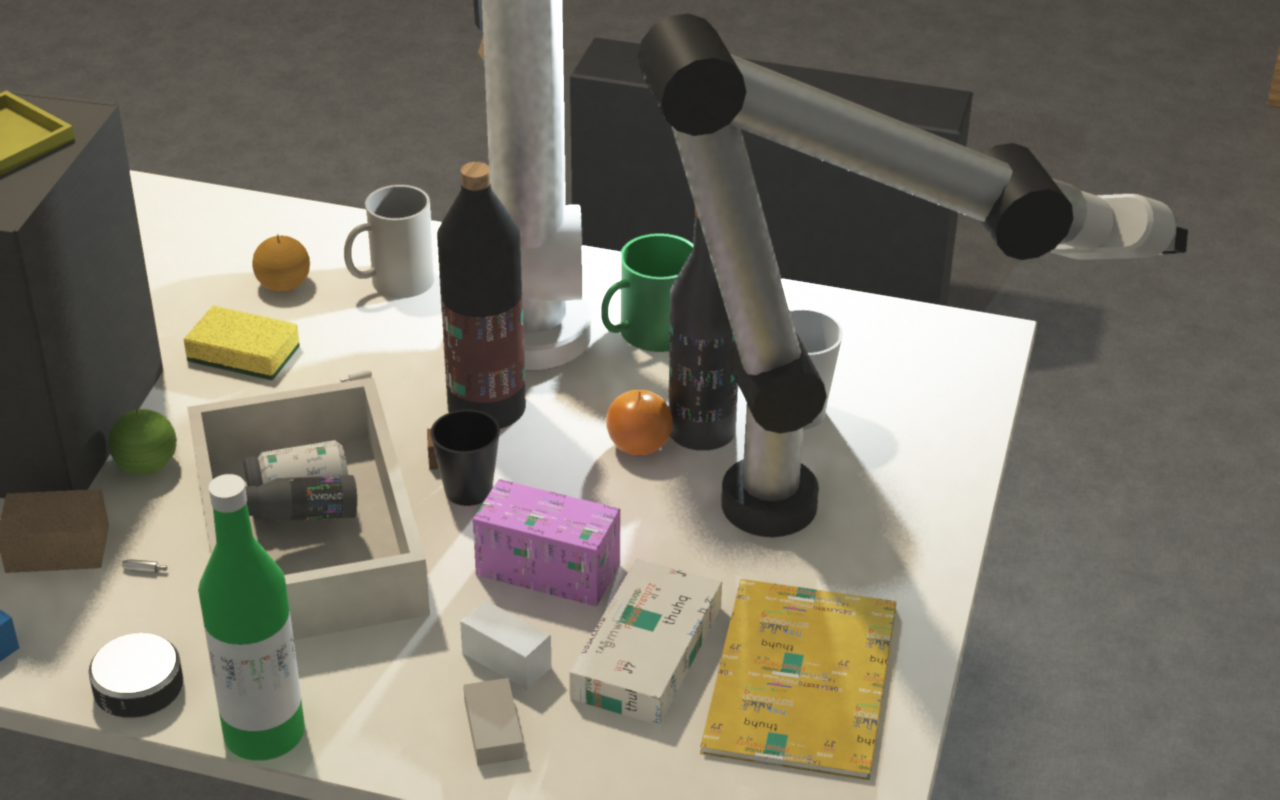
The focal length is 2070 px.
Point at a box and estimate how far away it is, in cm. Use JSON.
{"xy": [646, 641], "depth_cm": 197.8}
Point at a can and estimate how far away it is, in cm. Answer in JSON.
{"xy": [136, 675], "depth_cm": 194.0}
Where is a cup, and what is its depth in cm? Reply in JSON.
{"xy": [466, 454], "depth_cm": 212.8}
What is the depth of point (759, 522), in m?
2.13
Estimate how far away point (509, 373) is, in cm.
224.9
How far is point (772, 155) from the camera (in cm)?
348.7
